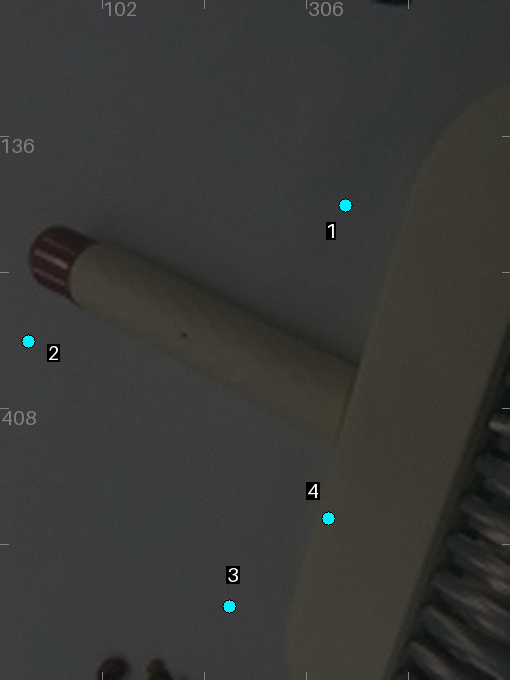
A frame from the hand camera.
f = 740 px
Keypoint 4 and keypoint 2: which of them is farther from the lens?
Keypoint 2.
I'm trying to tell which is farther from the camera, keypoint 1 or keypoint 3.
Keypoint 3.
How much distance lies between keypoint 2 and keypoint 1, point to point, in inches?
6.5 inches.
